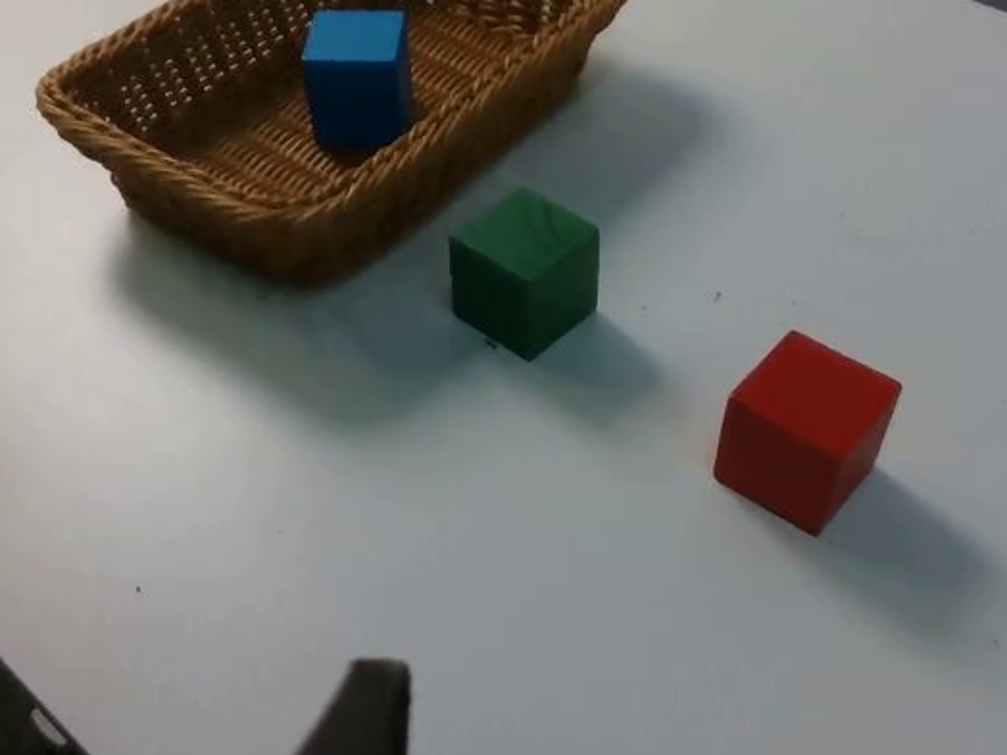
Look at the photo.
Q: Any idea how wide the blue cube is? Reply in plain English.
A: I'd put it at 5.5 cm.
Q: I want to know how far the basket is from the camera. Reply in plain English.
A: It's 52.0 cm away.
